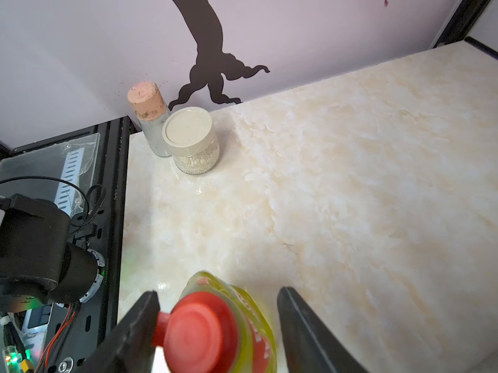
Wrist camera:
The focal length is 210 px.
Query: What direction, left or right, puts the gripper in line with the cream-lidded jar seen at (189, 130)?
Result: left
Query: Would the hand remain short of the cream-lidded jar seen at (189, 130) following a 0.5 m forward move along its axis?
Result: nope
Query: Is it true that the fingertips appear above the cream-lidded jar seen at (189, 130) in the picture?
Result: nope
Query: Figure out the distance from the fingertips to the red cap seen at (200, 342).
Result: 27 mm
